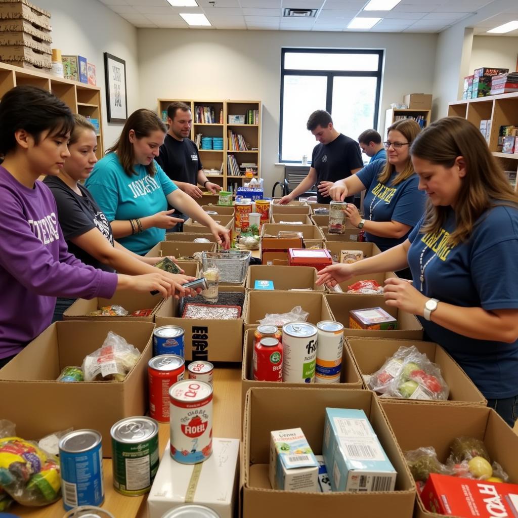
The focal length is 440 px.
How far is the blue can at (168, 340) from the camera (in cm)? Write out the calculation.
Edge pixels: (168, 325), (168, 354)
True span ≈ 8.1 cm
Apparent span = 354 − 325 = 29 px
Depth = focal length × true span / apparent span = 440 × 8.1 / 29 = 122.9 cm
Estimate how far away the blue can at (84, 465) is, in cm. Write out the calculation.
Edge pixels: (79, 429), (83, 506)
True span ≈ 14.8 cm
Apparent span = √((83 − 79)² + (506 − 429)²) = 77 px
Depth = focal length × true span / apparent span = 440 × 14.8 / 77 = 84.6 cm
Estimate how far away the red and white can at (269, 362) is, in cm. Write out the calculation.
Edge pixels: (268, 337), (268, 381)
True span ≈ 11.3 cm
Apparent span = 381 − 337 = 44 px
Depth = focal length × true span / apparent span = 440 × 11.3 / 44 = 113.0 cm
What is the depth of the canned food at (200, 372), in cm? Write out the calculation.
Edge pixels: (187, 372), (213, 372)
True span ≈ 6.4 cm
Apparent span = 213 − 187 = 26 px
Depth = focal length × true span / apparent span = 440 × 6.4 / 26 = 108.3 cm
